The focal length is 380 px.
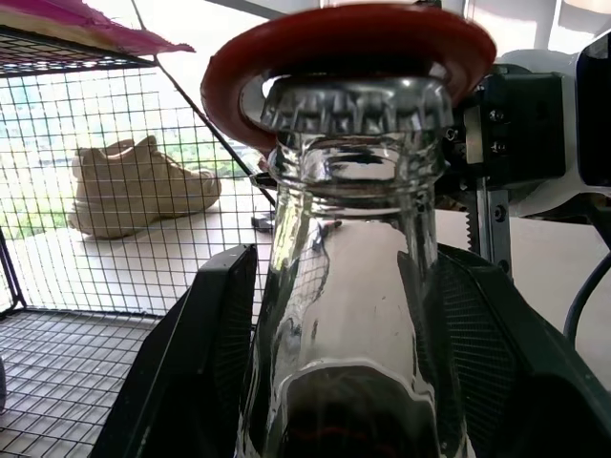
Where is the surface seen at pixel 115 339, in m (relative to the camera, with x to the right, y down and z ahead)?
(-0.137, 0.080, 0.270)

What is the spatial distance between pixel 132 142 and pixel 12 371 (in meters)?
0.37

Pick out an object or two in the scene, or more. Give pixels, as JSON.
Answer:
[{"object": "metal crown cap", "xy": [355, 100]}]

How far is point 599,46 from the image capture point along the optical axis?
0.414 feet

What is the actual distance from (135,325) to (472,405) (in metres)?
0.28

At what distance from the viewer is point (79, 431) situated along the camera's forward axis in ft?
0.63

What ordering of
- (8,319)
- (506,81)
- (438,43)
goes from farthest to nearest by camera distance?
(8,319) > (506,81) > (438,43)

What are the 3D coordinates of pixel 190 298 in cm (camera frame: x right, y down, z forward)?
(-2.2, 1.3, 7.1)

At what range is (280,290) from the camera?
0.07 meters

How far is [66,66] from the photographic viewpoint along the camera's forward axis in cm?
24.3

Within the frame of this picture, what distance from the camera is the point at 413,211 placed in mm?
71

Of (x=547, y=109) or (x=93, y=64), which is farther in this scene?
(x=93, y=64)

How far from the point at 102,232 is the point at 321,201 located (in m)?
0.51

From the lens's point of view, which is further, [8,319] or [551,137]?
[8,319]

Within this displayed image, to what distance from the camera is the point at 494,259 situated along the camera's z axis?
5.42 inches

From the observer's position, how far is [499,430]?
0.06 meters

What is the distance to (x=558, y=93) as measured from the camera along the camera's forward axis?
133 millimetres

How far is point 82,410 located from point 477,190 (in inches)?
9.09
